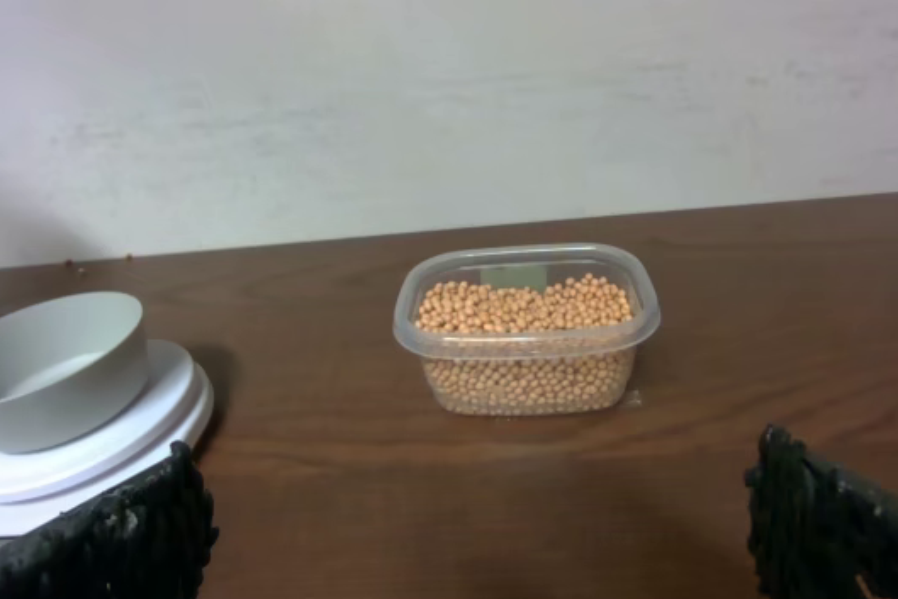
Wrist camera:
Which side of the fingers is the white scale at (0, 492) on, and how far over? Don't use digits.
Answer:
Two hundred fifty millimetres to the left.
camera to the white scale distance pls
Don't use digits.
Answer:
Two hundred ninety-one millimetres.
